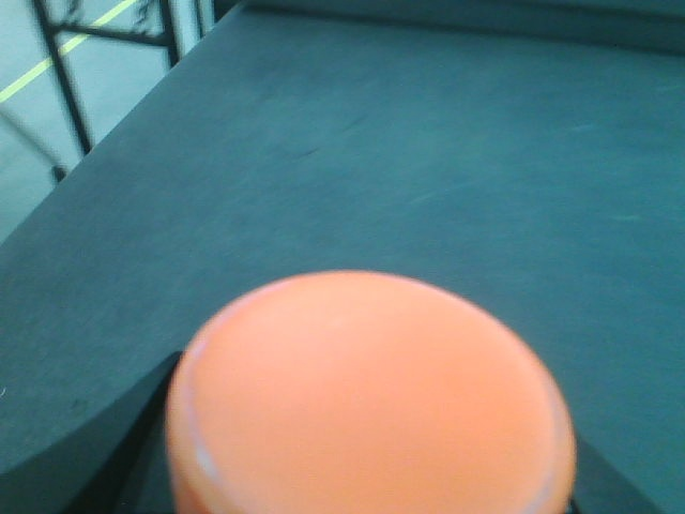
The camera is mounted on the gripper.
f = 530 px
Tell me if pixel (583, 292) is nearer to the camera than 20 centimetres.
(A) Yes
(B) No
B
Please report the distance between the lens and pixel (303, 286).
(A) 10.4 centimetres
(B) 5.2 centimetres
A
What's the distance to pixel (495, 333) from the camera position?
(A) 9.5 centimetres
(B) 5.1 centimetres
A
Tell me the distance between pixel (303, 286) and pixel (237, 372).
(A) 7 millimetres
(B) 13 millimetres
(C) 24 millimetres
C
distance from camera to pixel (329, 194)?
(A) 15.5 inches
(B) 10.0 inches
A
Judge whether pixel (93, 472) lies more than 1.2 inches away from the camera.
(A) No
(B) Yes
B
